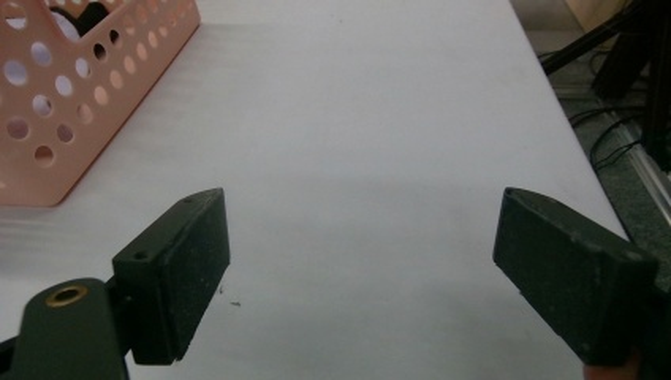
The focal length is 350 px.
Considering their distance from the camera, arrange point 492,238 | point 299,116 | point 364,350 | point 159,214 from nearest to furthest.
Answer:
point 364,350
point 492,238
point 159,214
point 299,116

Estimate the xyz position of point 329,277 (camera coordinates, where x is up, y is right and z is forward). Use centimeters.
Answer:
(-3.2, -0.2, 12.4)

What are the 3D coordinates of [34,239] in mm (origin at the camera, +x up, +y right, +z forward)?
(-22, -133, 151)

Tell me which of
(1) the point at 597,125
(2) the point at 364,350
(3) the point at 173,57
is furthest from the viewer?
(1) the point at 597,125

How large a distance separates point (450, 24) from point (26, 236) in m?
0.268

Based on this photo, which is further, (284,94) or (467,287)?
(284,94)

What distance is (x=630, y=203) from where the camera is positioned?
34.52 inches

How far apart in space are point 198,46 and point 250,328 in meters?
0.221

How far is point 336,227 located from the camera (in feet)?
0.452

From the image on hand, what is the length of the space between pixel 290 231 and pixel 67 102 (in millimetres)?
125

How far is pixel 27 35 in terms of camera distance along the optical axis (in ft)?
0.454

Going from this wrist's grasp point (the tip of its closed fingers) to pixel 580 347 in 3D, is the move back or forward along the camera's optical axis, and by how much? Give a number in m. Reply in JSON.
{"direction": "back", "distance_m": 0.044}

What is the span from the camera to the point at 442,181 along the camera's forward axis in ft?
0.482

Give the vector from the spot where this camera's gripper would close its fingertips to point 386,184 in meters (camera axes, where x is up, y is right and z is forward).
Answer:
(0.009, 0.014, 0.037)

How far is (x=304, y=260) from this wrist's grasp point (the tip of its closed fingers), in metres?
0.033

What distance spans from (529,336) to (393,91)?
136 mm

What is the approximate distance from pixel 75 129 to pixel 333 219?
0.135m

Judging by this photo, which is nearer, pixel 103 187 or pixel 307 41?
pixel 103 187

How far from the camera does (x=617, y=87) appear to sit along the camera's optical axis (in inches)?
43.61

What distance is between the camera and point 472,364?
0.101 meters

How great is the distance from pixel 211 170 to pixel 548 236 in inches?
5.64

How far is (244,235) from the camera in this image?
0.461 feet

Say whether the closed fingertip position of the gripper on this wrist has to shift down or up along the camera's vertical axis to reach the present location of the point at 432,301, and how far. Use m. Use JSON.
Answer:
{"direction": "down", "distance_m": 0.031}

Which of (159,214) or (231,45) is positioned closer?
(159,214)

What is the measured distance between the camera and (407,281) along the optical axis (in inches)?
4.73

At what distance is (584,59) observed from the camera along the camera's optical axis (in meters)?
1.279

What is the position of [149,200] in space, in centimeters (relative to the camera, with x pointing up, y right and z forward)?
(-0.5, -8.6, 15.9)
